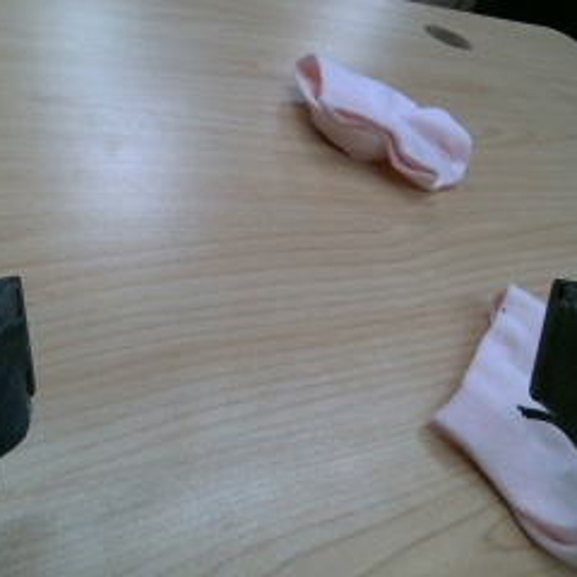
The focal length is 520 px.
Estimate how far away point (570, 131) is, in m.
0.405
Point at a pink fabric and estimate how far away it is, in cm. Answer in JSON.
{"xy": [369, 119], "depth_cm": 25.6}
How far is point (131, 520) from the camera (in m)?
0.126
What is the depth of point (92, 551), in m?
0.119
